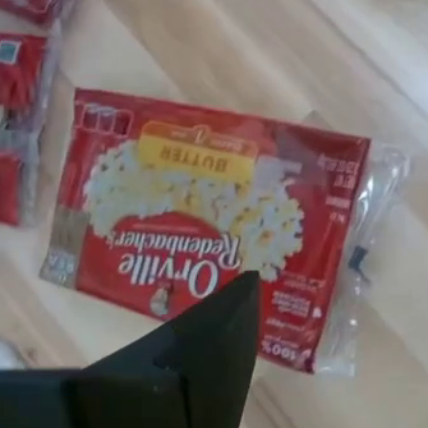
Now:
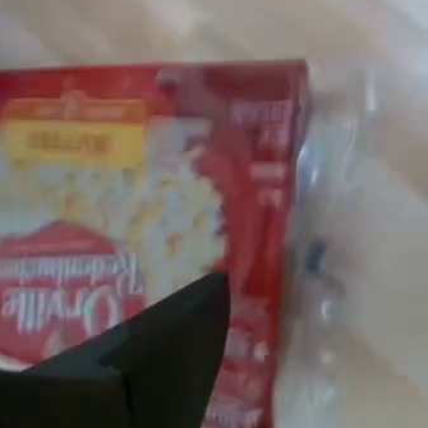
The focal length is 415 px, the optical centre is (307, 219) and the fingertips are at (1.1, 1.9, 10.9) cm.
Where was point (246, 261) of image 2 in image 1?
[314, 255]
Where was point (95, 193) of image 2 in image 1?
[210, 196]
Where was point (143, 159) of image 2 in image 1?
[251, 180]
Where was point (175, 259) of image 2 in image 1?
[266, 248]
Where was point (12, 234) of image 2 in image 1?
[135, 215]
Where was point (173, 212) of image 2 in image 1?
[268, 218]
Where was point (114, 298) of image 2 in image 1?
[216, 268]
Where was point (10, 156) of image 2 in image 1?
[144, 160]
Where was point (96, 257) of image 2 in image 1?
[205, 239]
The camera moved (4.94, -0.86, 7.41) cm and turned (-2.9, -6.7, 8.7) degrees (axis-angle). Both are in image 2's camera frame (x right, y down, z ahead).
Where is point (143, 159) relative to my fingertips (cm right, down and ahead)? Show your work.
In image 1: (251, 180)
Lens distortion: small
Corrected for the turn = (251, 180) rotated by (2.9, 6.7, -8.7) degrees = (293, 164)
Shift in x = 293 - 143 = 150 px
Pixels from centre = 293 - 307 = -14 px
Depth = (focal length * move right - pixels from centre * move ahead) / shift = (415 * 4.94 - (-14) * 7.41) / 150 = (2050.1 - (-103.74)) / 150 = 2153.84 / 150 = 14.4 cm
Right of the camera = (x - centre x) * depth / focal length = (143 - 307) * 14.4 / 415 = -5.7 cm
Down from the camera = (y - centre y) * depth / focal length = (159 - 219) * 14.4 / 415 = -2.1 cm
Offset = (right, down, depth) - fingertips = (-5.7, -2.1, 14.4) - (1.1, 1.9, 10.9) = (-6.8, -4.0, 3.5) cm
Between the fingers? no
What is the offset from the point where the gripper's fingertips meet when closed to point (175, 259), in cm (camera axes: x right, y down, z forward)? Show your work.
In image 1: (266, 248)
Lens distortion: small
Corrected for the turn = (266, 248) rotated by (2.9, 6.7, -8.7) degrees = (318, 229)
Shift in x = 318 - 175 = 143 px
Pixels from centre = 318 - 307 = 11 px
Depth = (focal length * move right - pixels from centre * move ahead) / shift = (415 * 4.94 - 11 * 7.41) / 143 = (2050.1 - 81.51) / 143 = 1968.59 / 143 = 13.8 cm
Right of the camera = (x - centre x) * depth / focal length = (175 - 307) * 13.8 / 415 = -4.4 cm
Down from the camera = (y - centre y) * depth / focal length = (259 - 219) * 13.8 / 415 = 1.3 cm
Offset = (right, down, depth) - fingertips = (-4.4, 1.3, 13.8) - (1.1, 1.9, 10.9) = (-5.5, -0.6, 2.9) cm
Between the fingers? no
